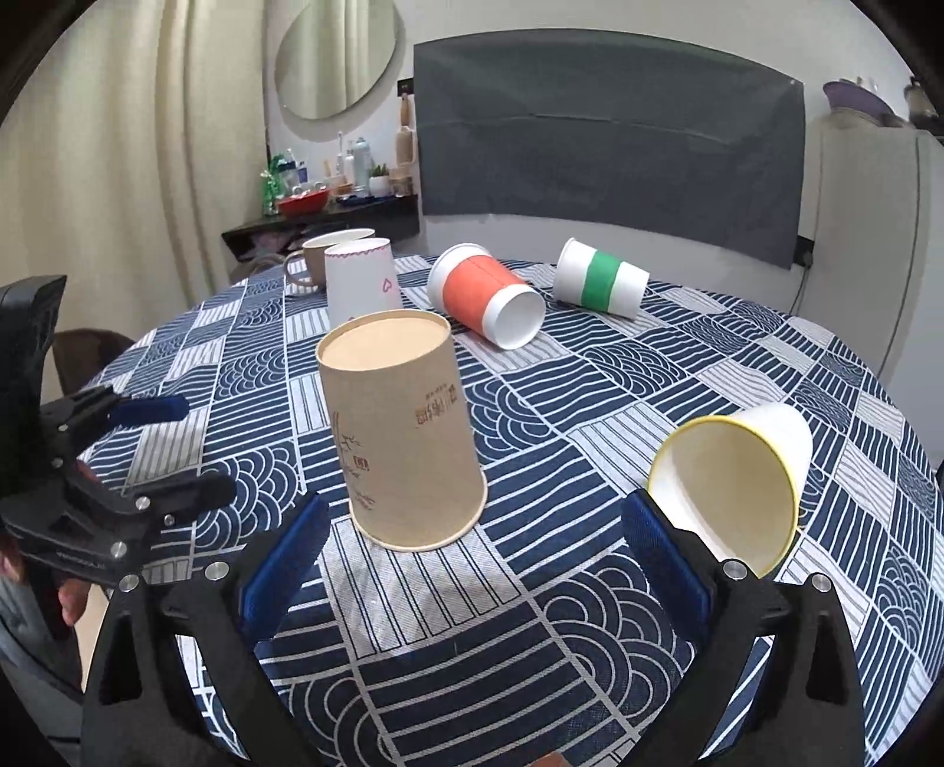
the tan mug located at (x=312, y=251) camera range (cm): 40.1
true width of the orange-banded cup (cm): 5.9
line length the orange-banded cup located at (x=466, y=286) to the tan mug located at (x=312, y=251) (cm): 24.2
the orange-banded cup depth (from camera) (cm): 28.9
